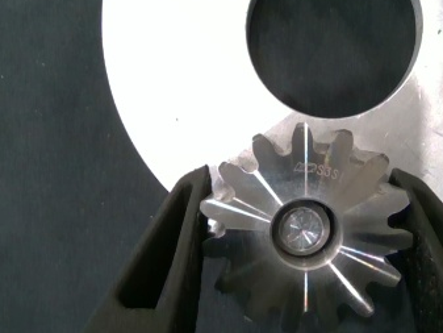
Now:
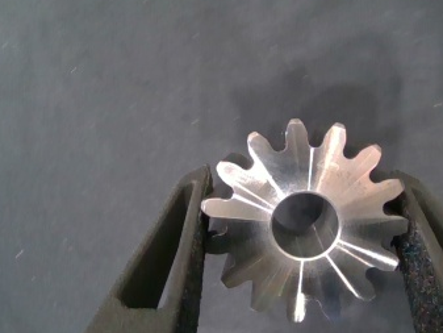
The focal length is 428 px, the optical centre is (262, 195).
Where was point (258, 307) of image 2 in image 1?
moved
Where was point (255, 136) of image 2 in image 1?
moved
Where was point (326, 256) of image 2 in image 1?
moved
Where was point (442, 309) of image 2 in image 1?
on the gripper
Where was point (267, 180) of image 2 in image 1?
moved
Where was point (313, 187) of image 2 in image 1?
moved
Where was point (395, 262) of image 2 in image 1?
on the gripper
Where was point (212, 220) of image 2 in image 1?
on the gripper
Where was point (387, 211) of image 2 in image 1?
on the gripper
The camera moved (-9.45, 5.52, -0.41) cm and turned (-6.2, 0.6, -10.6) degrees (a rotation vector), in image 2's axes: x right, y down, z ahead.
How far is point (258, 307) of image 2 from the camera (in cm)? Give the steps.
Same point in image 1: it moved, so can't triangulate
Depth ≈ 10.4 cm
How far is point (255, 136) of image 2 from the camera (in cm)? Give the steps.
Same point in image 1: it moved, so can't triangulate
Depth ≈ 10.2 cm
